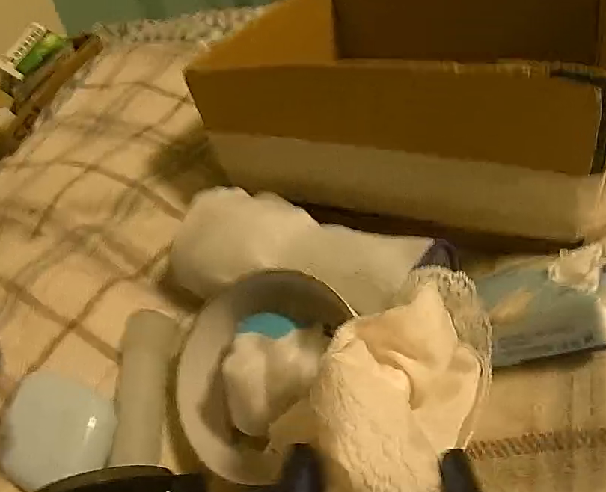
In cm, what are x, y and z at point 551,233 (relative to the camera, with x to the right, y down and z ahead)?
(11.9, -1.0, 20.1)

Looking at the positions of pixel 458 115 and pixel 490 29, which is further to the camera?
pixel 490 29

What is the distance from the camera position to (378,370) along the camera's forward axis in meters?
0.112

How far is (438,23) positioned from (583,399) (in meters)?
0.307

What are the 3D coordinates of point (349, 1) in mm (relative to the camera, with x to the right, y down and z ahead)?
(29, -206, 345)

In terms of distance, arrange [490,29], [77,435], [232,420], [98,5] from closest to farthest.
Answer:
[77,435] < [232,420] < [490,29] < [98,5]

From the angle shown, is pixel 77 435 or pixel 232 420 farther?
pixel 232 420

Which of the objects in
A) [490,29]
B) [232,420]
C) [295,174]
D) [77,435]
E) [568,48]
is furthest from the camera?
[490,29]

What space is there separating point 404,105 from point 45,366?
0.193 m

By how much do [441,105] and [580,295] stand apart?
99 mm

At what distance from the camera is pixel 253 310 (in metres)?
0.183

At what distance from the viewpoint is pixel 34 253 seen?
23.1 centimetres

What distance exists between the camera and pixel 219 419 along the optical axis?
6.78 inches

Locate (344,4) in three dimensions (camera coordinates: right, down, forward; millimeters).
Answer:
(26, -204, 350)

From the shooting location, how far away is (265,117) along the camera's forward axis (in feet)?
0.769

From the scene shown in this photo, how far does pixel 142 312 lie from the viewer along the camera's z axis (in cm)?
20.3

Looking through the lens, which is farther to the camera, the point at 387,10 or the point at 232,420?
the point at 387,10

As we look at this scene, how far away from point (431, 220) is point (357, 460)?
6.29 inches

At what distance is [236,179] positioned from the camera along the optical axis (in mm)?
283

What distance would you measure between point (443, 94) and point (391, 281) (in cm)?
8.1

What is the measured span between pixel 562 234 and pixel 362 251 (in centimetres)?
10.1

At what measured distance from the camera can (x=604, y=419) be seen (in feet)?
0.344

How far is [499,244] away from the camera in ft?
0.725
